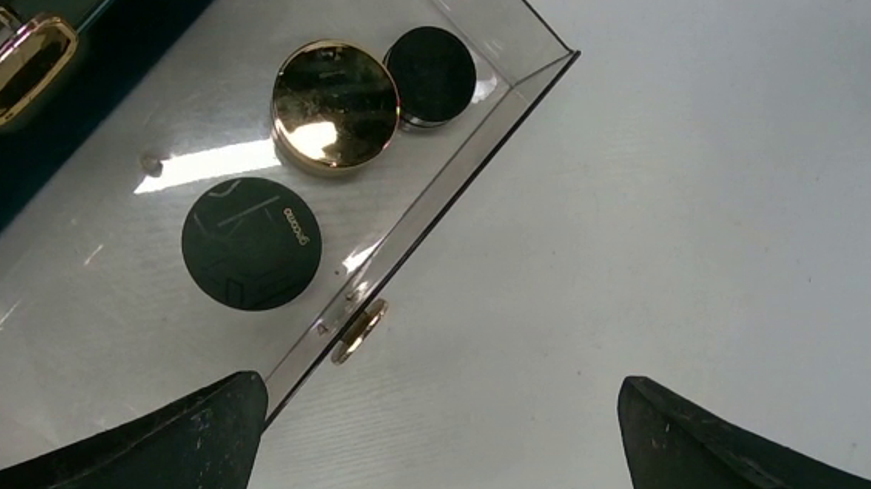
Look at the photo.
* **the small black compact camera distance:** 287 millimeters
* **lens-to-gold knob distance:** 278 millimeters
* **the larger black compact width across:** 61 millimeters
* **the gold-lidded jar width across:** 55 millimeters
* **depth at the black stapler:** not in view
